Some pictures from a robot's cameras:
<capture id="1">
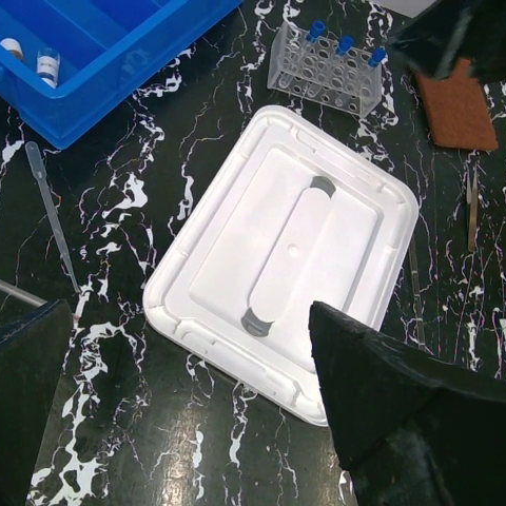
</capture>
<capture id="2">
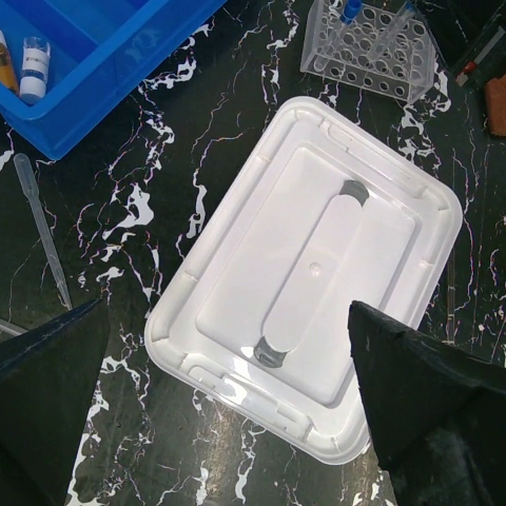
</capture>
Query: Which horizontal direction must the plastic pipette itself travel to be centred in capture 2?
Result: Right.
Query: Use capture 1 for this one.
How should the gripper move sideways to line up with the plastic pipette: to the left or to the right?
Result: Left.
